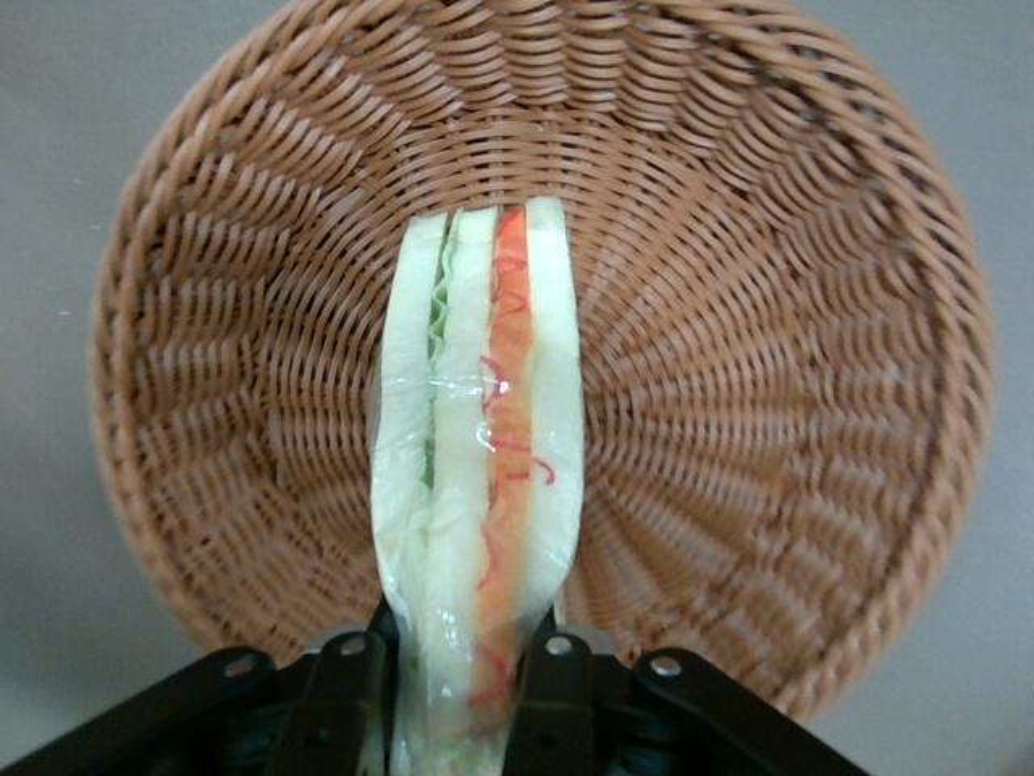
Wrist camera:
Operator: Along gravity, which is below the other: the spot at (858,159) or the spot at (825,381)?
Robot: Of the spot at (858,159) and the spot at (825,381), the spot at (825,381) is lower.
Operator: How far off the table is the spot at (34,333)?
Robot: Relative to the table, the height of the spot at (34,333) is 0.0 cm.
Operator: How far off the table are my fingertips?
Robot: The tool tip's height over the table is 10.6 cm.
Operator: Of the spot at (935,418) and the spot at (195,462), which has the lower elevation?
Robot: The one that's lower is the spot at (195,462).
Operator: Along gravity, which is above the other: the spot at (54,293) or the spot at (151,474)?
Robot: The one that's higher is the spot at (151,474).
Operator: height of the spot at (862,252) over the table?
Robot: Measured up from the table, the spot at (862,252) is at 4.1 cm.
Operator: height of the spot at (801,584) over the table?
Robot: The spot at (801,584) is 3.6 cm above the table.
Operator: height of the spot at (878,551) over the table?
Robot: The spot at (878,551) is 5.2 cm above the table.
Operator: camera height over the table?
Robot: The camera is 25.1 cm above the table.
